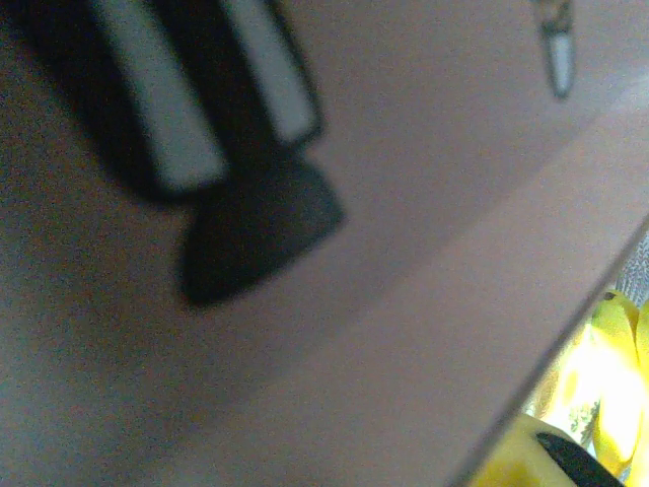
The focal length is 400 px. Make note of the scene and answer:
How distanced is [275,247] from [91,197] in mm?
46

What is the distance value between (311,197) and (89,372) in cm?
7.1

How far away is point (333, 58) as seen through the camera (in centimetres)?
11.6

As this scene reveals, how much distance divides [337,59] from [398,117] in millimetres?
31

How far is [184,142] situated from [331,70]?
50 millimetres

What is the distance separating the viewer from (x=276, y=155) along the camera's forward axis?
107 millimetres

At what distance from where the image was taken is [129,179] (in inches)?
3.41

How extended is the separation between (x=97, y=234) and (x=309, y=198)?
5.6 cm

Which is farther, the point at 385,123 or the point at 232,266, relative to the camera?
the point at 385,123

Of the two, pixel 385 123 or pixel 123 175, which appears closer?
pixel 123 175

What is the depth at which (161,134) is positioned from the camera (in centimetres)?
8.9

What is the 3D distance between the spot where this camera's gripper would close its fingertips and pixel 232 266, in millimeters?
40

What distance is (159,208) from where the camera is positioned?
9.1 centimetres

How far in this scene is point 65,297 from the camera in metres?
0.08

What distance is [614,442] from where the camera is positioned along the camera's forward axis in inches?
12.14

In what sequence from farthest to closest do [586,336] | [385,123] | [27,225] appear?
[586,336] > [385,123] > [27,225]

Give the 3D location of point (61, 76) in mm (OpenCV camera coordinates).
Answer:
(-53, -33, 78)

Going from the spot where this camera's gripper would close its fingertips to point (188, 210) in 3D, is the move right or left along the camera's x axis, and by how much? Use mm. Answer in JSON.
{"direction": "left", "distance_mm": 35}

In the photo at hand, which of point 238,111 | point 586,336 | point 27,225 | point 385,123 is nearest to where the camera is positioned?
point 27,225

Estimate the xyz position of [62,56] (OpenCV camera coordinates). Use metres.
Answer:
(-0.052, -0.037, 0.077)

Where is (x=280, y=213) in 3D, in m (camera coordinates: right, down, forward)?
(-0.013, -0.009, 0.110)

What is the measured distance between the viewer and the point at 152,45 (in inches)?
3.40

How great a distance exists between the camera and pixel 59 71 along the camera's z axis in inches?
3.05

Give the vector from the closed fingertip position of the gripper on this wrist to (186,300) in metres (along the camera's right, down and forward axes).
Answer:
(-0.037, -0.020, 0.004)

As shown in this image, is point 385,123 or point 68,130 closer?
point 68,130

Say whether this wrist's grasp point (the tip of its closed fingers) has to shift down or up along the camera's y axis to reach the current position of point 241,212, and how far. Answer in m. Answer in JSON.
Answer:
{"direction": "up", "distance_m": 0.043}

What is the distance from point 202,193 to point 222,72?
0.098 ft
